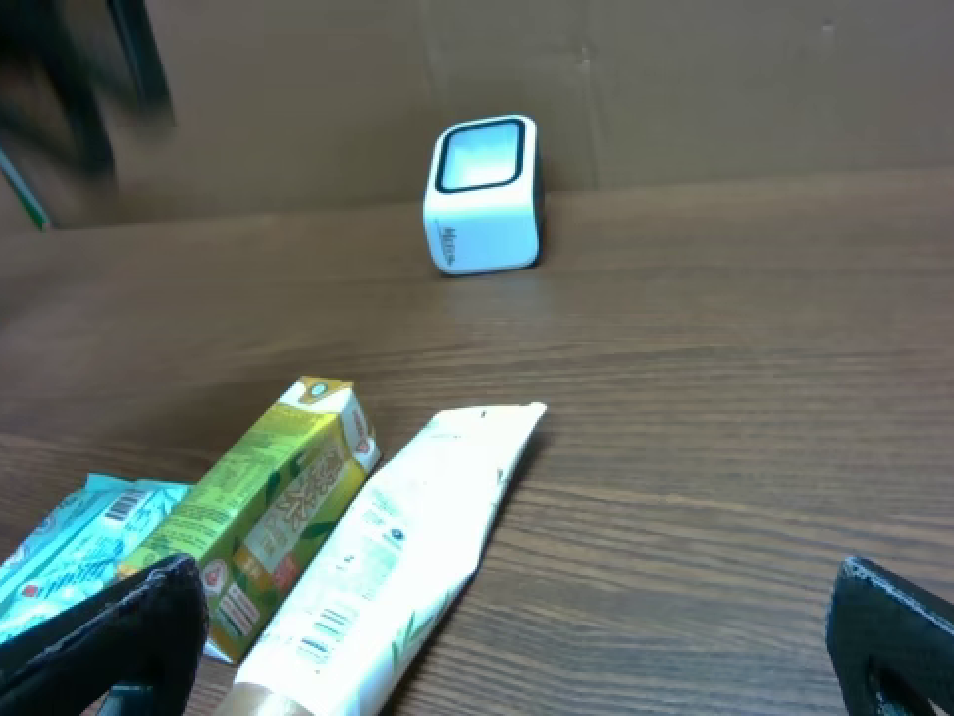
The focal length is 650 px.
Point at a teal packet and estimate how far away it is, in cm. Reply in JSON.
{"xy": [56, 569], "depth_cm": 31.8}
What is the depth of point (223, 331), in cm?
54.8
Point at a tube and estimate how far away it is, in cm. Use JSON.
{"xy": [392, 567], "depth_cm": 27.2}
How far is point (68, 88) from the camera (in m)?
0.26
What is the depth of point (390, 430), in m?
0.40
